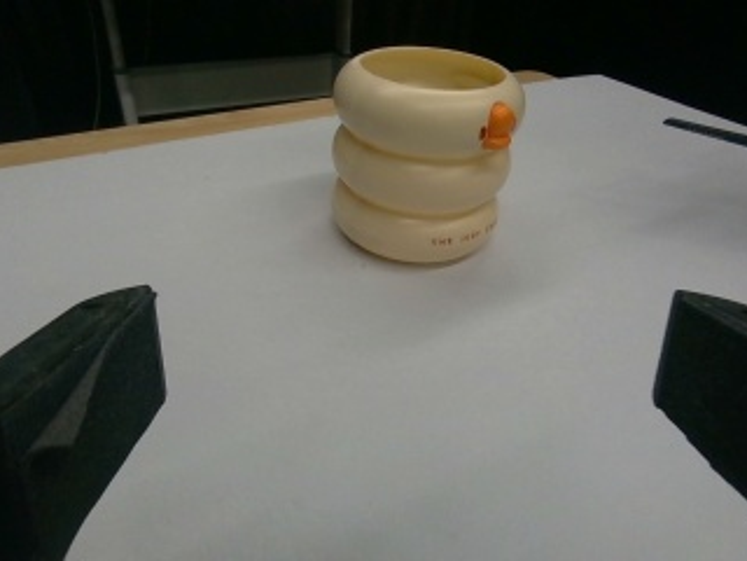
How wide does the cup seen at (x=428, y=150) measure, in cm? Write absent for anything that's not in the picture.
9.6 cm
